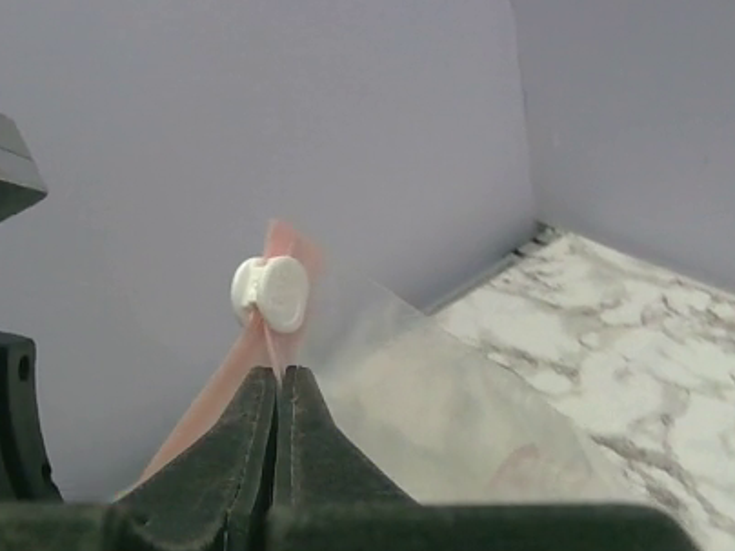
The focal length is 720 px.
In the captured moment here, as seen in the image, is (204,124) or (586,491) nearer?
(586,491)

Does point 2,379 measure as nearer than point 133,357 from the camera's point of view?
Yes

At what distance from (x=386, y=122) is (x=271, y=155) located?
0.128 meters

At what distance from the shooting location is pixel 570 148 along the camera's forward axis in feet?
2.564

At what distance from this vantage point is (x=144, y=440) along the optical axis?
0.682 m

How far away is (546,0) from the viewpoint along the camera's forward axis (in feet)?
2.318

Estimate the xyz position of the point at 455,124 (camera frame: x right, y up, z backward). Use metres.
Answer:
(0.091, 0.158, -0.762)

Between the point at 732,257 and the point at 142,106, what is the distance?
54.1 centimetres

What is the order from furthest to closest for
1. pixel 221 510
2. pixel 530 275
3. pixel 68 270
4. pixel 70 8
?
pixel 530 275 > pixel 68 270 > pixel 70 8 > pixel 221 510

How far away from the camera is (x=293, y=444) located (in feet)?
0.324

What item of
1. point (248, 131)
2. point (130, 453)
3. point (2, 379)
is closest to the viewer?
point (2, 379)

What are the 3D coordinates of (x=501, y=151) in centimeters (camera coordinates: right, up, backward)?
(14.8, 13.8, -81.4)

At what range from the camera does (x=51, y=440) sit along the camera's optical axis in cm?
62.7

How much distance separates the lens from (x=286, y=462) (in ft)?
0.304

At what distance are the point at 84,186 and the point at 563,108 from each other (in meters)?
0.485

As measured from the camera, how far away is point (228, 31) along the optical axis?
59.0 centimetres

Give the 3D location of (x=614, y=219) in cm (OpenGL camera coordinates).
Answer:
(26.1, 6.0, -78.2)

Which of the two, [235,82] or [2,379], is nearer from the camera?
[2,379]

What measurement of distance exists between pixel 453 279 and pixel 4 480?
69.7cm

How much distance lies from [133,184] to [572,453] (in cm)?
41.9

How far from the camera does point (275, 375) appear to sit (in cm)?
13.8

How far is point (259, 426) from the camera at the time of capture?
0.107 meters

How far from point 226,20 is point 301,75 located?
0.085 meters
